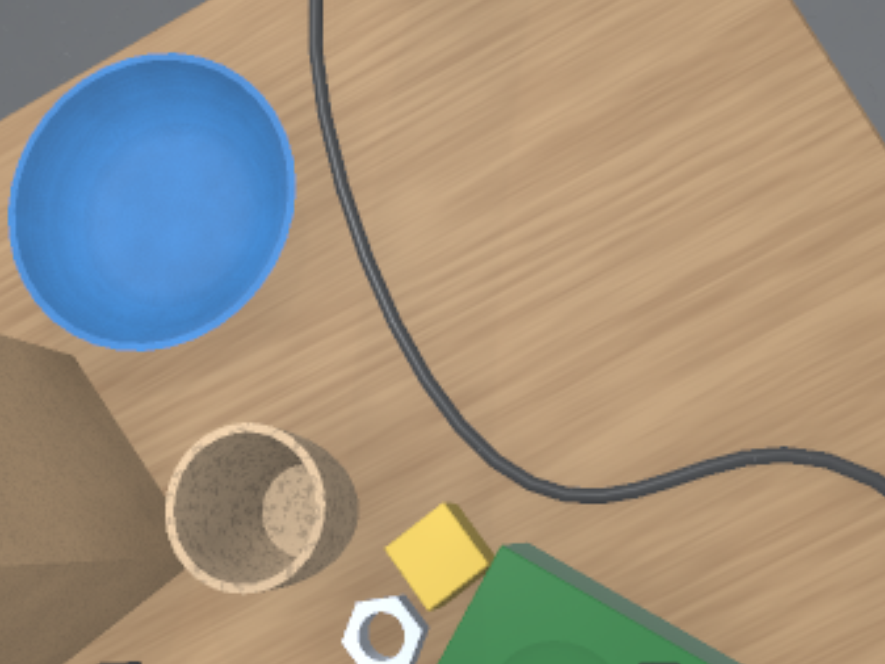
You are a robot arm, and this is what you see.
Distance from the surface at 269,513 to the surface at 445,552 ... 7.6 cm
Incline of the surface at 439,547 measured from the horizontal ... 0°
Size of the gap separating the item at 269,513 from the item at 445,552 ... 1.3 cm
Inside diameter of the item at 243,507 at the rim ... 4.8 cm
